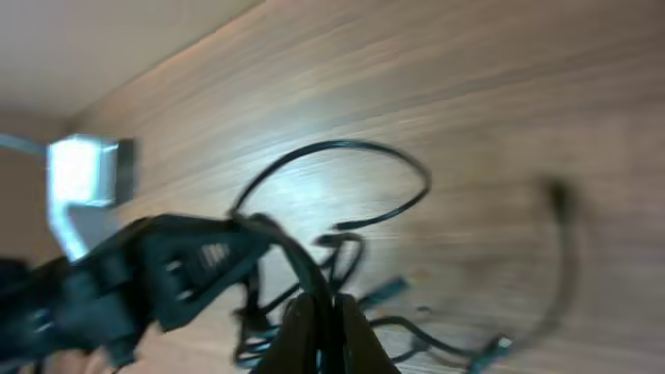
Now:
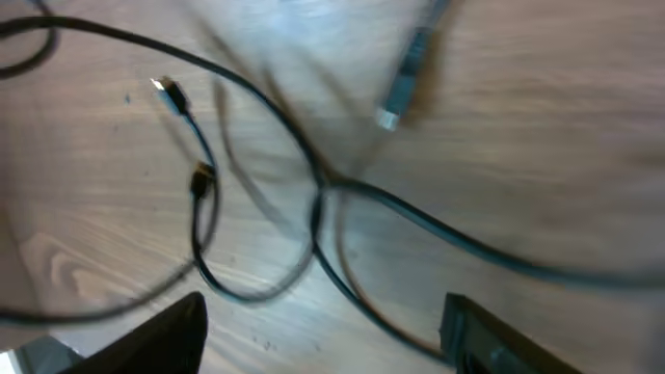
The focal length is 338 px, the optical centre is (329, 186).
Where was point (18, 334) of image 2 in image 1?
out of view
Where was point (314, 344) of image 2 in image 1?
out of view
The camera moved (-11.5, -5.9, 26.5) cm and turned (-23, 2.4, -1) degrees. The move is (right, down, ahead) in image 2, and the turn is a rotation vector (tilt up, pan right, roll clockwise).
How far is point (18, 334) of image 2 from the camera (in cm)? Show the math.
In image 1: out of view, so can't triangulate
Depth ≈ 62.7 cm
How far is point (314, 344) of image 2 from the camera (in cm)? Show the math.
In image 1: out of view, so can't triangulate
Depth ≈ 27.7 cm
